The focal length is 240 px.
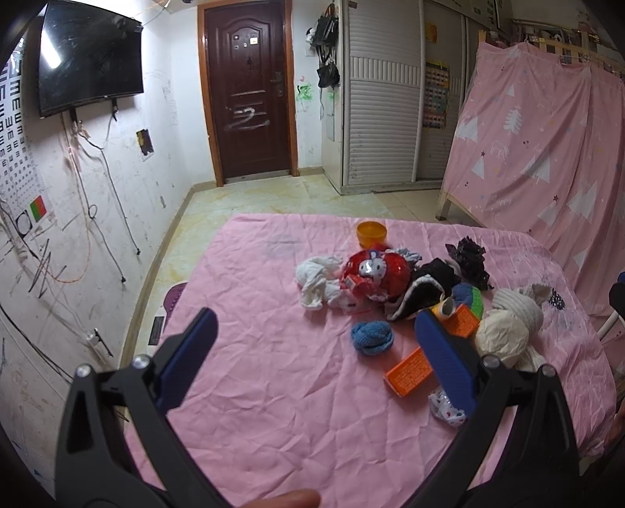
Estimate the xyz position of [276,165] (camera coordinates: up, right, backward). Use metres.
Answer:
(0.872, -0.424, -2.469)

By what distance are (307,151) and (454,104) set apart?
5.391ft

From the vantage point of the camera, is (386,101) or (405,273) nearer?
(405,273)

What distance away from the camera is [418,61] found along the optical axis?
146.4 centimetres

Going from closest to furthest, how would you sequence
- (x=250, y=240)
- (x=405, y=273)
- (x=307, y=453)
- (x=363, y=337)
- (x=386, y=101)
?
(x=307, y=453) → (x=363, y=337) → (x=405, y=273) → (x=250, y=240) → (x=386, y=101)

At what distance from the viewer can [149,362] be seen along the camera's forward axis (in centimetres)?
6.2

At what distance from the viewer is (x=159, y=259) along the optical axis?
4.607 feet

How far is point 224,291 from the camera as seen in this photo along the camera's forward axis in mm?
254

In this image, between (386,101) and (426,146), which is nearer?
(386,101)

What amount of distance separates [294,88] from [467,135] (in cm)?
162.1

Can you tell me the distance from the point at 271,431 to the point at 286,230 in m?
0.26

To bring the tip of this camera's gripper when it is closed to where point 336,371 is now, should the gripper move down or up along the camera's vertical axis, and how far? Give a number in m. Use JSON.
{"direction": "down", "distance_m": 0.069}

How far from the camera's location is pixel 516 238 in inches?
12.40

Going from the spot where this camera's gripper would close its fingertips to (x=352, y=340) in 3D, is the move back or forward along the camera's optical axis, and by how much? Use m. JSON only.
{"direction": "forward", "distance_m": 0.076}

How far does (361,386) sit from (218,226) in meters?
1.82

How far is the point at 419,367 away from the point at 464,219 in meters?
1.92

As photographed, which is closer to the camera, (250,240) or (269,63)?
(250,240)

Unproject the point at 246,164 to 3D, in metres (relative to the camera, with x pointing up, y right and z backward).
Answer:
(0.878, -0.738, -2.382)

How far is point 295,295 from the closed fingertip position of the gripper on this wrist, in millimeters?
123

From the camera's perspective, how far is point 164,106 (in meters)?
1.50

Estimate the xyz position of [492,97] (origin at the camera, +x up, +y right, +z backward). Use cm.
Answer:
(97.8, 115.3, -102.0)

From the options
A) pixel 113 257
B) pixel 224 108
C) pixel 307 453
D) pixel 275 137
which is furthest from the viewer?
pixel 275 137

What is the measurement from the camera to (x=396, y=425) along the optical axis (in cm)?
13.9

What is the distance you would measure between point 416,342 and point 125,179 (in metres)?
1.53

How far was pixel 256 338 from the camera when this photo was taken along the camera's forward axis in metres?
0.21

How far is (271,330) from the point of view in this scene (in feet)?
0.71

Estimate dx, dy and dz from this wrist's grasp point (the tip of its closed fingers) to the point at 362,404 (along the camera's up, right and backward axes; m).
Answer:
(-0.088, 0.036, -0.026)
